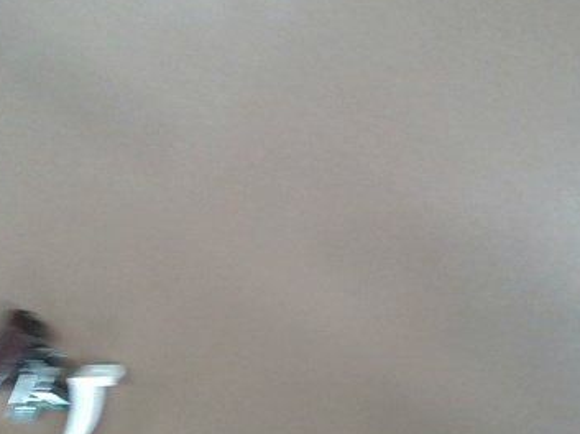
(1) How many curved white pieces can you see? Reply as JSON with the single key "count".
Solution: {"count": 1}
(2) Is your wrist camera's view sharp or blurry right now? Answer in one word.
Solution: Blurry
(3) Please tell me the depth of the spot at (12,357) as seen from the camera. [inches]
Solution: 17.7 inches
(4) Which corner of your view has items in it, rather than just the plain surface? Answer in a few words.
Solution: The bottom left corner
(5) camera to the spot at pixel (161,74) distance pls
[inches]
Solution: 16.9 inches
